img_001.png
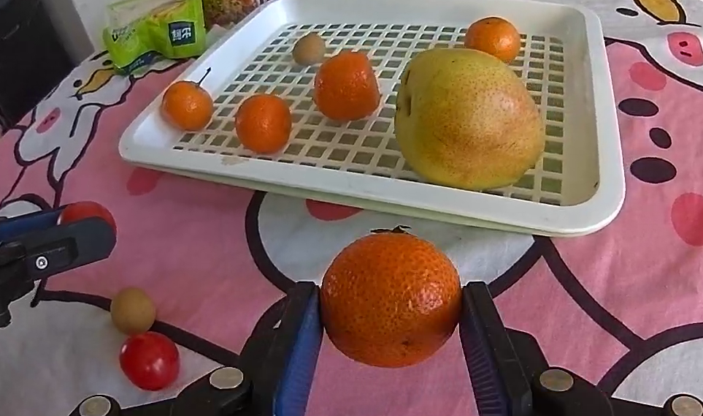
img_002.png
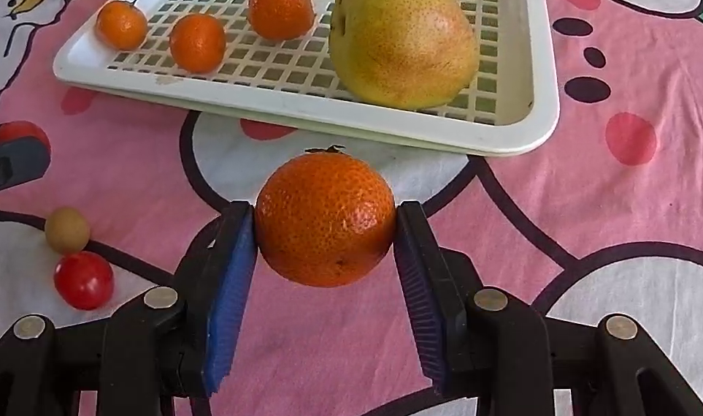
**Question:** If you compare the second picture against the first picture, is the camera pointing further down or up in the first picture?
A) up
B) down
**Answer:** A) up

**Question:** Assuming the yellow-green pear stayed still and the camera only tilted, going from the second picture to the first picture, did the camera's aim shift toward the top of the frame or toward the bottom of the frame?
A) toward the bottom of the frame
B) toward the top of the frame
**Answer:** B) toward the top of the frame

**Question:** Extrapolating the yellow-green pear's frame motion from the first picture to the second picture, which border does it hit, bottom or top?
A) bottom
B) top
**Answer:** B) top

